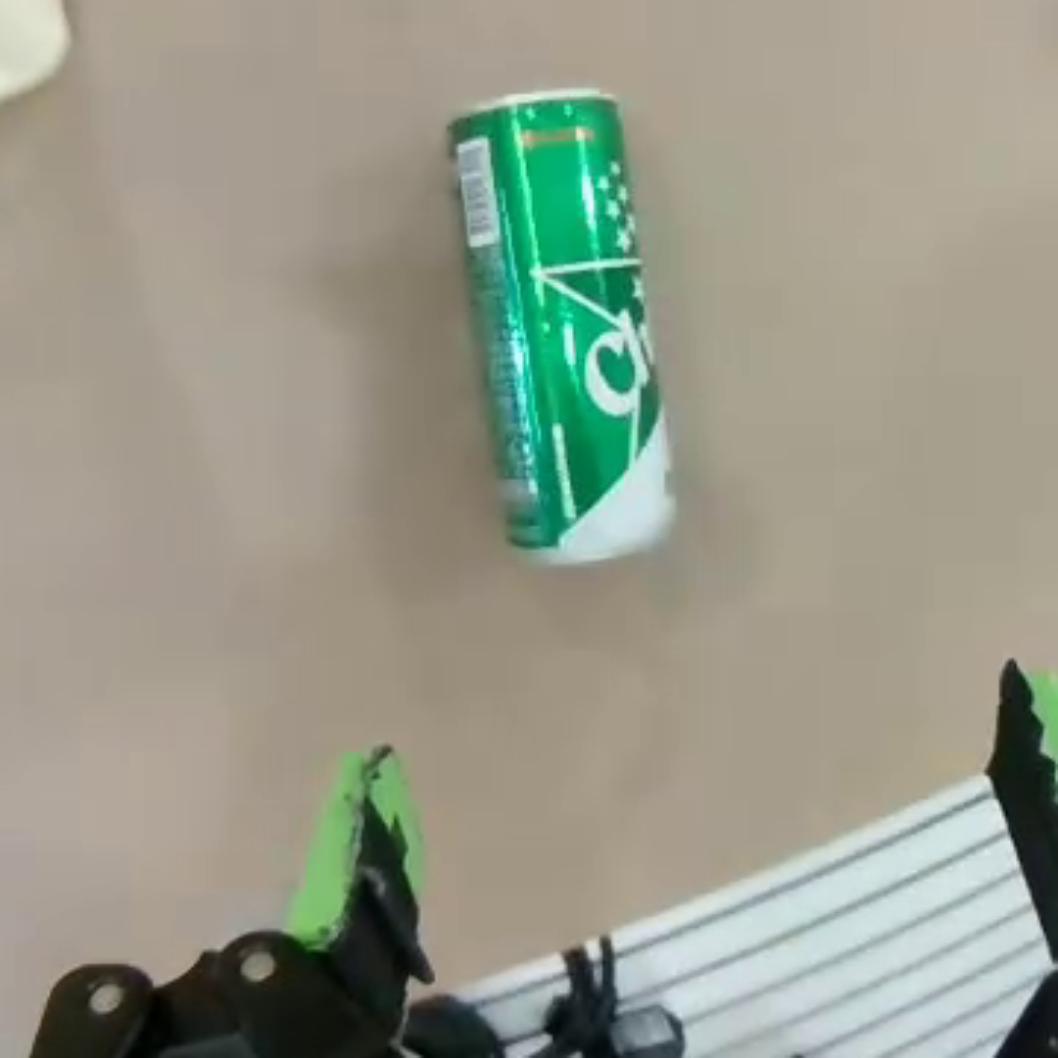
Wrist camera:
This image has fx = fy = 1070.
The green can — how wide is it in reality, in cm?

5 cm

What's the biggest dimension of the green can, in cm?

13 cm

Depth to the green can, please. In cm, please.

29 cm

